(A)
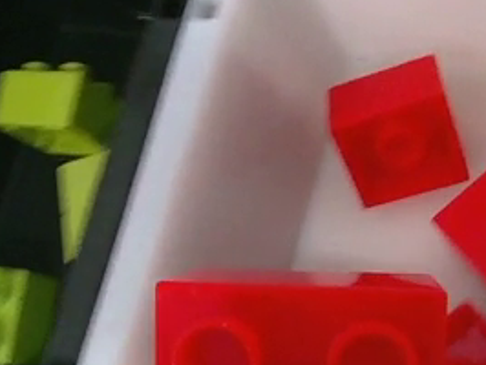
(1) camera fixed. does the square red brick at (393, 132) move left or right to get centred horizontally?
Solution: Left
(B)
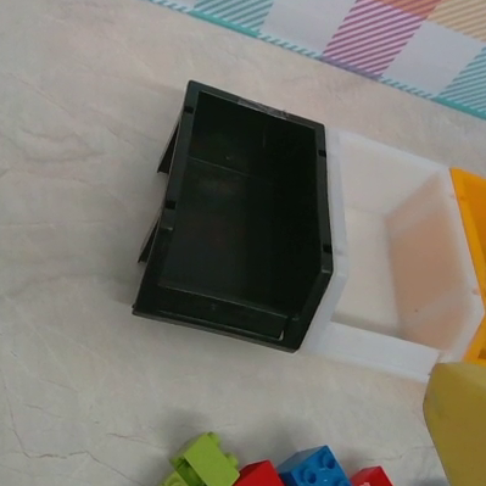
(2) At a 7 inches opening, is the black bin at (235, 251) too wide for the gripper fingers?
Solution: No
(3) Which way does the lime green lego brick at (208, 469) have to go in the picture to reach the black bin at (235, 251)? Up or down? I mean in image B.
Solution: Up
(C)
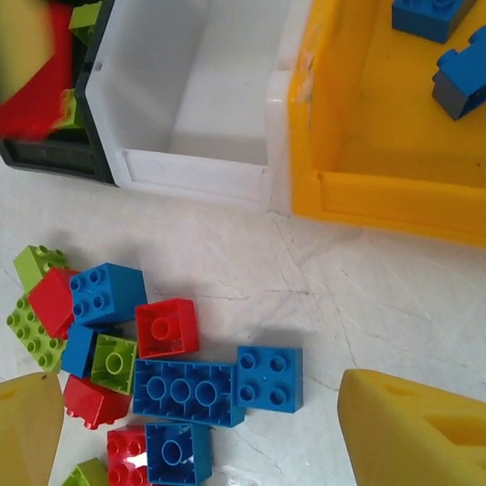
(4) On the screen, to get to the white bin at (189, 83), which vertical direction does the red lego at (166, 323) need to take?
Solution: Up
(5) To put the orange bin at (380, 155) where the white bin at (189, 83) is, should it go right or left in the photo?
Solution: Left
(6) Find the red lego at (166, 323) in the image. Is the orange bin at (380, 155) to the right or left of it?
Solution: Right
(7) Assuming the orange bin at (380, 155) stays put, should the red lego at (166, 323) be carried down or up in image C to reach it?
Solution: Up
